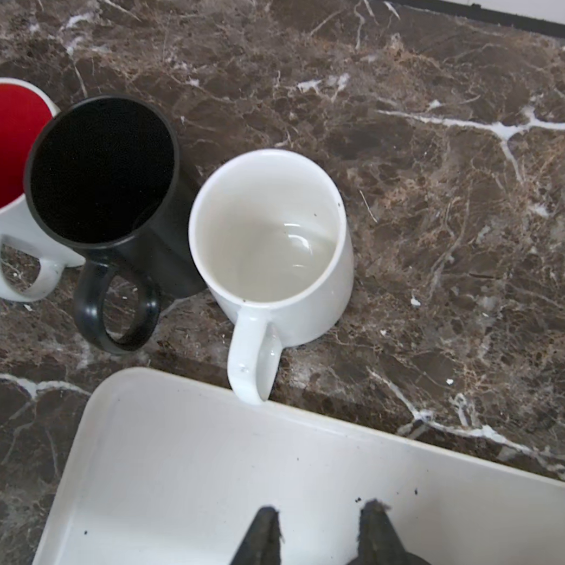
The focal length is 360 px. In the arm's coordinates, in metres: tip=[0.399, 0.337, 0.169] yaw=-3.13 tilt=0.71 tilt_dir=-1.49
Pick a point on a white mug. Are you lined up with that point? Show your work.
White mug: at (271, 248)
Going straight down, the gripper lands at: (330, 456)
Gap right in the image ≈ -0.041 m
Gap up in the image ≈ 0.137 m
Image right, in the arm's axes = (cos(yaw), sin(yaw)) = (cos(-3.13), sin(-3.13)) = (-1.000, -0.012)
Image up, in the arm's axes = (-sin(yaw), cos(yaw)) = (0.012, -1.000)
Move = gap right × image right + gap up × image up = -0.041 × (-1.000, -0.012) + 0.137 × (0.012, -1.000) = (0.043, -0.137) m
New position = tip + move = (0.399, 0.337) + (0.043, -0.137) = (0.442, 0.200) m
Length of the move = √(0.043² + (-0.137)²) = 0.144 m
Lined up (within 0.02 m)? 0.144 ≥ 0.02, so no
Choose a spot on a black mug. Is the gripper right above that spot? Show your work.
Black mug: at (109, 187)
Going straight down, the gripper lands at: (330, 456)
Gap right in the image ≈ -0.134 m
Gap up in the image ≈ 0.155 m
Image right, in the arm's axes = (cos(yaw), sin(yaw)) = (cos(-3.13), sin(-3.13)) = (-1.000, -0.012)
Image up, in the arm's axes = (-sin(yaw), cos(yaw)) = (0.012, -1.000)
Move = gap right × image right + gap up × image up = -0.134 × (-1.000, -0.012) + 0.155 × (0.012, -1.000) = (0.136, -0.153) m
New position = tip + move = (0.399, 0.337) + (0.136, -0.153) = (0.535, 0.184) m
Length of the move = √(0.136² + (-0.153)²) = 0.205 m
Lined up (within 0.02 m)? 0.205 ≥ 0.02, so no
